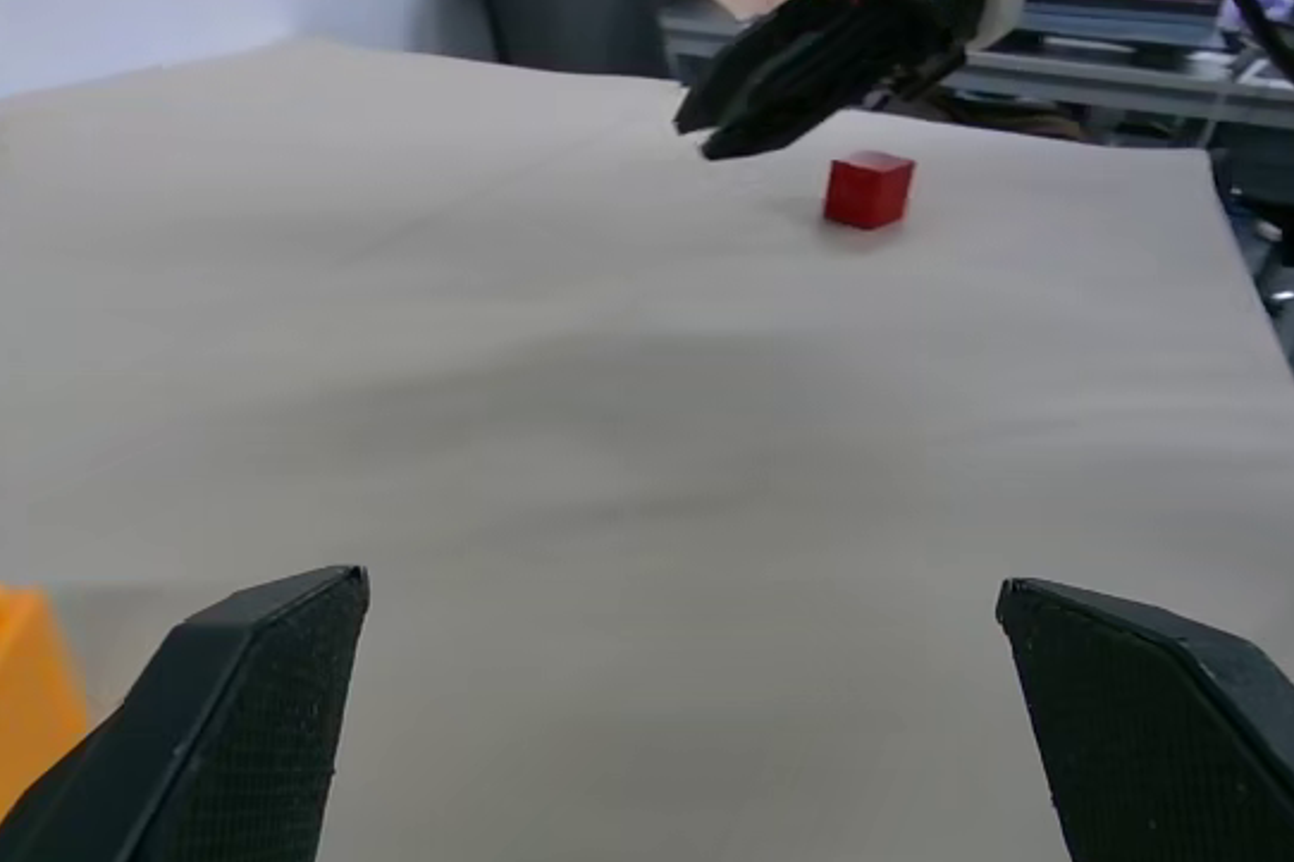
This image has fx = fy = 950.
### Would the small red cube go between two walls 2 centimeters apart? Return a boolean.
False

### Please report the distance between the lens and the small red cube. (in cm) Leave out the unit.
48

